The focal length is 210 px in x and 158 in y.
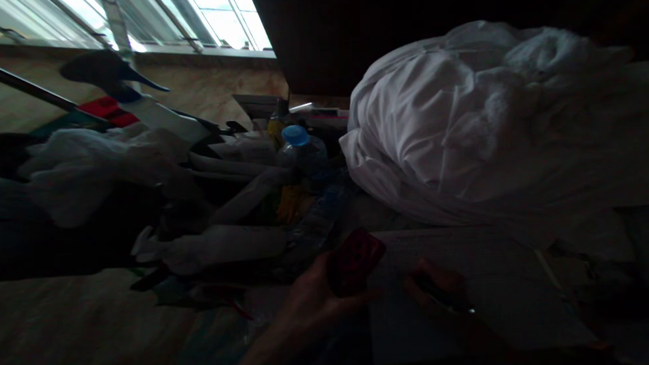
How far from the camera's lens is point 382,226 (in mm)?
392

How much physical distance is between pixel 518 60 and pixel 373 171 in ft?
0.751

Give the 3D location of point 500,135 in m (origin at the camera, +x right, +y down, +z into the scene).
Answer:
(0.156, -0.056, 0.156)

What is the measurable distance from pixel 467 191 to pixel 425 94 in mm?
138

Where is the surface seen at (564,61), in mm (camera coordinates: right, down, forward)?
(204, -139, 142)

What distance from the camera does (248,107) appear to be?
471 mm

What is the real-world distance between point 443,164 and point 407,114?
0.077m

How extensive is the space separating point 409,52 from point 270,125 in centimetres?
26.4

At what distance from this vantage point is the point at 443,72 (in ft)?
0.652

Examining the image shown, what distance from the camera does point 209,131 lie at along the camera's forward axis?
0.470m

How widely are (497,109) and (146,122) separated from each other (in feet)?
1.681

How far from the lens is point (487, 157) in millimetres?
167

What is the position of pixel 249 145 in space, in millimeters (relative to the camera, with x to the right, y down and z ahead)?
(-126, -87, 415)

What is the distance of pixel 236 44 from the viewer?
18.215 feet

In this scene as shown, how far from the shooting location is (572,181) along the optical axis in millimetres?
165

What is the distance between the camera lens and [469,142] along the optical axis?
166mm

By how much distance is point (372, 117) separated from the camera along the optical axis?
0.278 meters

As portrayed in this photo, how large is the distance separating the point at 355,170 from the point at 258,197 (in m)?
0.191
